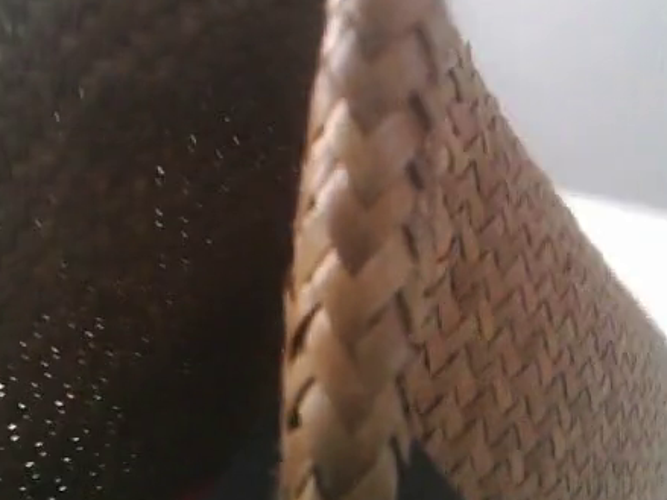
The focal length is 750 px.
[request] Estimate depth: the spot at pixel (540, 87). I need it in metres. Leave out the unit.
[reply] 0.891
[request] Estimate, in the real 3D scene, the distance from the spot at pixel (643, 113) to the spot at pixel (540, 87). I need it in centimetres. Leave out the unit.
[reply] 12.5
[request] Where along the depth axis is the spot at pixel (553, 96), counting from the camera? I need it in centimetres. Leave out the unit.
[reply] 88.3
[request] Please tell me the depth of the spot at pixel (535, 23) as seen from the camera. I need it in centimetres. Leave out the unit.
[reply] 85.9
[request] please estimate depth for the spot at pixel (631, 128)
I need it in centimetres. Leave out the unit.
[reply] 83.3
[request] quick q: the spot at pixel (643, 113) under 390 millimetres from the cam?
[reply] No.
